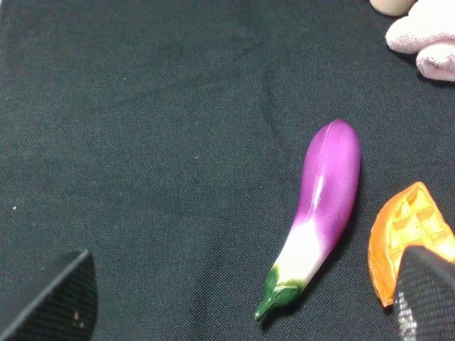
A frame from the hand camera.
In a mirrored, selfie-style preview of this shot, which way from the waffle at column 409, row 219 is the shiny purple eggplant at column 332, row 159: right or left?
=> Right.
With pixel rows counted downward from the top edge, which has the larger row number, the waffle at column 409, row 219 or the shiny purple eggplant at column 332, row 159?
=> The waffle.
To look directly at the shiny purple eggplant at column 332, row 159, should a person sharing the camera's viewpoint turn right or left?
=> Right.
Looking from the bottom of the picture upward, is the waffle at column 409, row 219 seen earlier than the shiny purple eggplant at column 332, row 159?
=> Yes.
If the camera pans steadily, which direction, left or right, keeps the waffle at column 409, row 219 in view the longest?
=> Right.
